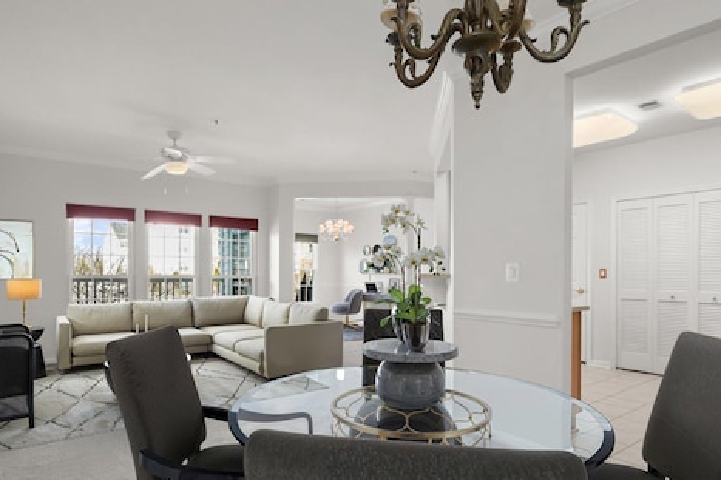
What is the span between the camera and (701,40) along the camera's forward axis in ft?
10.4

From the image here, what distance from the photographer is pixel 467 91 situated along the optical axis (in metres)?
3.30

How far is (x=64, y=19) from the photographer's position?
2.78 m

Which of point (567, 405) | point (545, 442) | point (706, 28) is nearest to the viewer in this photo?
point (545, 442)

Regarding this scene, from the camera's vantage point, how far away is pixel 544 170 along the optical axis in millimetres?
2877

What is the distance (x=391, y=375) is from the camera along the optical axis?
1501mm

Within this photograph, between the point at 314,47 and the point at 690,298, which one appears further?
the point at 690,298

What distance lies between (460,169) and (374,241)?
728 cm

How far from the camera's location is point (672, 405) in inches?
61.4

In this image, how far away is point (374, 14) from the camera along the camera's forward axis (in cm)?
282

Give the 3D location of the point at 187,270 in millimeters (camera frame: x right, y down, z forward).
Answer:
(-2646, 478, 6931)

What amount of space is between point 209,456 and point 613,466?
144 centimetres

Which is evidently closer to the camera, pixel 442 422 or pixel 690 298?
pixel 442 422

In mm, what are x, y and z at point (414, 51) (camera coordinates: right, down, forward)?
(168, -594, 1509)

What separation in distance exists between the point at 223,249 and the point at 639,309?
5770 mm

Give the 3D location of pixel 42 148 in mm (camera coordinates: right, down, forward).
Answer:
(-3928, -1117, 5606)

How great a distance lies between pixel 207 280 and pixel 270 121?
3297 mm

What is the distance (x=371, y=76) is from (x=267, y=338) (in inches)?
104

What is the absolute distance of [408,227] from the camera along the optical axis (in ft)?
5.89

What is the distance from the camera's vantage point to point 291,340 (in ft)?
15.5

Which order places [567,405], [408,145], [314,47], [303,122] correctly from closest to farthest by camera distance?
[567,405]
[314,47]
[303,122]
[408,145]

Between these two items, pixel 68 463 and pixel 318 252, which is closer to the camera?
pixel 68 463

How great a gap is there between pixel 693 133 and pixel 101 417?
6.30 meters
